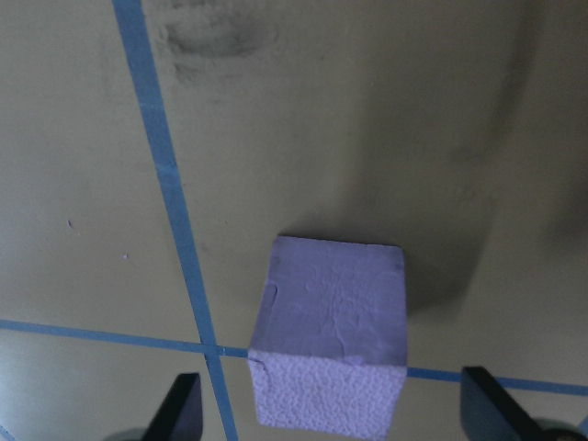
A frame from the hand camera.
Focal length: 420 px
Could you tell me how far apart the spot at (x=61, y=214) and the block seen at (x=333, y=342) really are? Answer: 14.8 cm
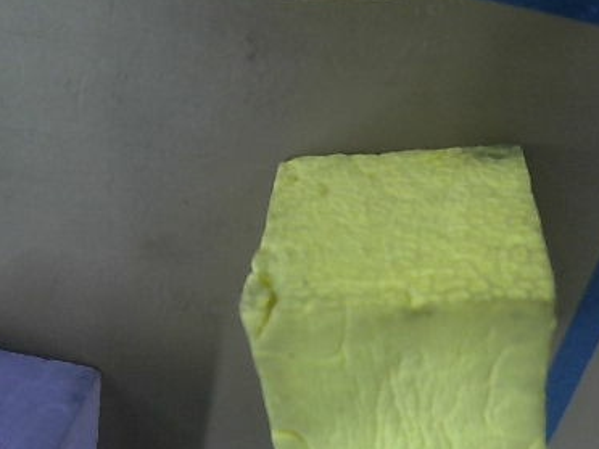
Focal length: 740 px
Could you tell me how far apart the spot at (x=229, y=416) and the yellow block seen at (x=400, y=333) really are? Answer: 11.6 cm
